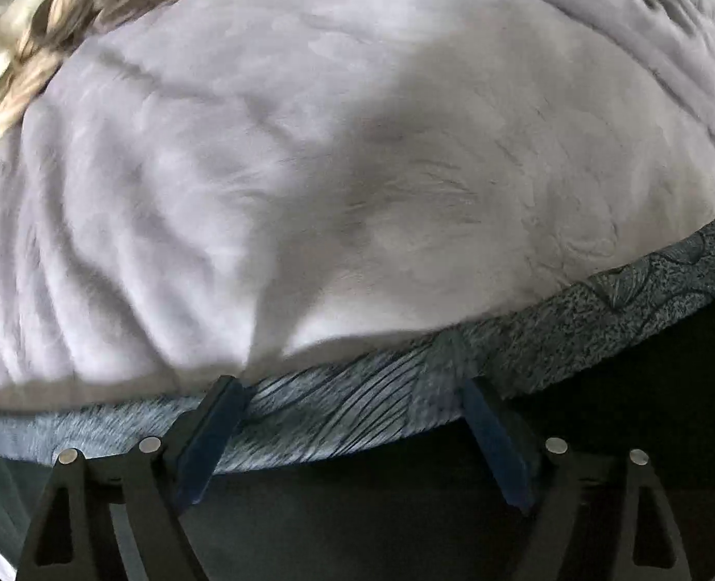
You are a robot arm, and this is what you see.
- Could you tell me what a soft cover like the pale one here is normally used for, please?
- It is normally used to keep someone warm and comfortable.
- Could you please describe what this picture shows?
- Two dark gripper fingers with blue pads are positioned at the patterned dark grey edge of a soft, pale grey fabric, with a black area below and something braided in the top left corner.
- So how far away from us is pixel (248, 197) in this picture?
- Somewhere near 127 millimetres.
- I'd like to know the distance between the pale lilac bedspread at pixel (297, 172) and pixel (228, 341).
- It's about 79 millimetres.
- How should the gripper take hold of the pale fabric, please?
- Gently pinch its edge.
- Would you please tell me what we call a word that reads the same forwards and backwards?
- It is called a palindrome.
